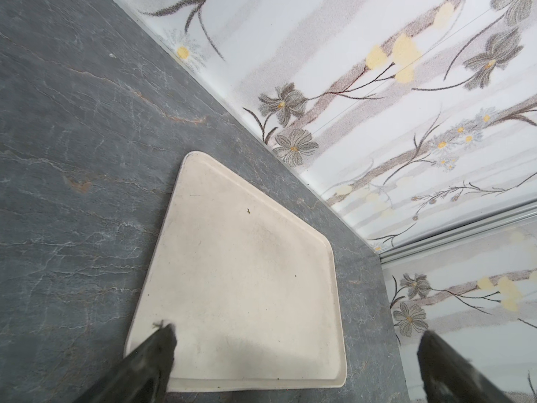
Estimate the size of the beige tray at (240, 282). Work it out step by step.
Actual size ≈ 27.7 cm
Opposite edges: (226, 390), (283, 207)
Apparent size = √((283 - 226)² + (390 - 207)²) = 192 px
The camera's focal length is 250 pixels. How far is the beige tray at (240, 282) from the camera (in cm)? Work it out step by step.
Depth = focal length · actual size / apparent size = 250 · 27.7 / 192 = 36.1 cm
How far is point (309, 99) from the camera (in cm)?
50.5
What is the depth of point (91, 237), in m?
0.221
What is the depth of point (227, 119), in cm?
45.5
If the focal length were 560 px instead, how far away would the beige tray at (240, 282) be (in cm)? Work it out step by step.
Depth = focal length · actual size / apparent size = 560 · 27.7 / 192 = 80.8 cm
